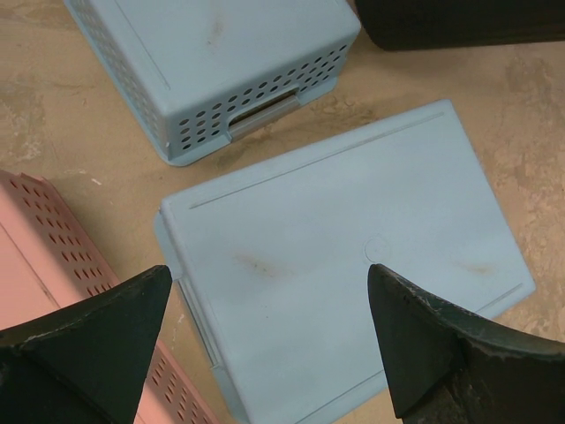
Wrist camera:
* **point x=529, y=87 camera range:** 450 millimeters.
* **the blue basket near x=353, y=265 camera range:** 256 millimeters.
* **line length point x=49, y=114 to point x=81, y=352:** 291 millimeters.
